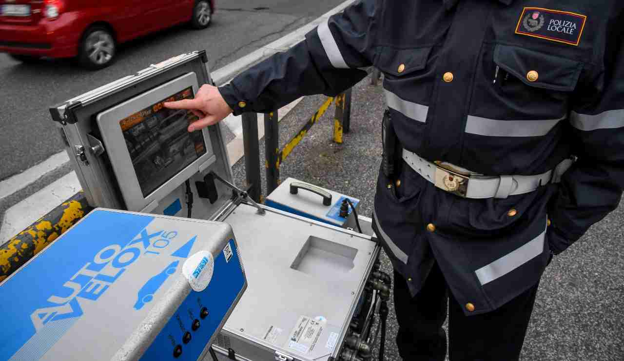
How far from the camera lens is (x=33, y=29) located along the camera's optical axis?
5027mm

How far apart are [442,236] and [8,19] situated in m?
6.22

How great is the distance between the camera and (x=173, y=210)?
1603 millimetres

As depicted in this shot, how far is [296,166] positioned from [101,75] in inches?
141

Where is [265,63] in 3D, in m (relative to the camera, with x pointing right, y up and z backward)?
(-0.17, 0.43, -1.46)

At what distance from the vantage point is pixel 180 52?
6324 millimetres

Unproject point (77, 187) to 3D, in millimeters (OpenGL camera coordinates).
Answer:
(-1952, -59, -3279)

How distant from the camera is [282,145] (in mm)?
3961

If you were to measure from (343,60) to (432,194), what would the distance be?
1.84 ft

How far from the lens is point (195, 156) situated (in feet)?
5.16

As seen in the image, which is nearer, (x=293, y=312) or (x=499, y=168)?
(x=499, y=168)

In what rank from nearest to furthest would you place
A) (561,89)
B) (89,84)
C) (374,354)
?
(561,89) < (374,354) < (89,84)

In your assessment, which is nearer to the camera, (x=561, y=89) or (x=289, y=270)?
(x=561, y=89)

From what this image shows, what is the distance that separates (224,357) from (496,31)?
1.40 m

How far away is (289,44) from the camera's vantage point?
6492mm

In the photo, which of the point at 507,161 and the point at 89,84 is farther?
the point at 89,84

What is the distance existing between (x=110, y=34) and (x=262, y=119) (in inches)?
128

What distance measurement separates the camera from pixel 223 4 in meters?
9.62

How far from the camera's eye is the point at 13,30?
508cm

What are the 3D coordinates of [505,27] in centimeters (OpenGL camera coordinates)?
(52, 41, -105)

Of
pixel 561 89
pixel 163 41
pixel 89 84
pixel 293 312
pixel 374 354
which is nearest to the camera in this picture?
pixel 561 89

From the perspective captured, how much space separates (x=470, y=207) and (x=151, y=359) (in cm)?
101

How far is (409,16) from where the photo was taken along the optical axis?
1.22 m
